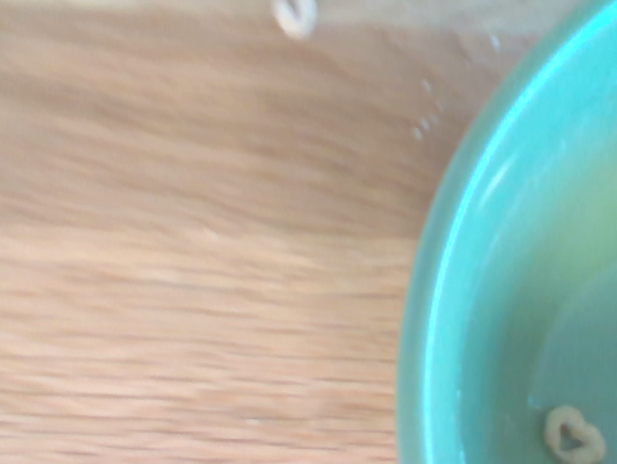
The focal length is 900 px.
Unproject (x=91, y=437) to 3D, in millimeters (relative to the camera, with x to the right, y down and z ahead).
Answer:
(-46, 44, 191)

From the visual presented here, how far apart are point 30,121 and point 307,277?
71 mm

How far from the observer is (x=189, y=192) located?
203mm

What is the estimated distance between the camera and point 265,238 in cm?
20.3

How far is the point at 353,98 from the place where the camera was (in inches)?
8.32

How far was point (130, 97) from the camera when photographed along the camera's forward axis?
20.5 cm

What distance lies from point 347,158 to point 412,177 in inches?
0.63

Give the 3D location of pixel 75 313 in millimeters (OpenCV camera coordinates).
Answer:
(-51, 18, 195)

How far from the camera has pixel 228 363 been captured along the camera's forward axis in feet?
0.65

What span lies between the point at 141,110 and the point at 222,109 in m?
0.02

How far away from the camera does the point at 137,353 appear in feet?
0.64

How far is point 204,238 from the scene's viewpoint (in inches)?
7.94

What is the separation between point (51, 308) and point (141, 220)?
2.7 cm

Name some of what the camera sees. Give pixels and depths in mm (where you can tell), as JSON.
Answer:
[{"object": "bowl", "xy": [593, 308], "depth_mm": 207}, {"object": "single cereal ring", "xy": [574, 437]}]

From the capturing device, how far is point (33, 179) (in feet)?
0.65
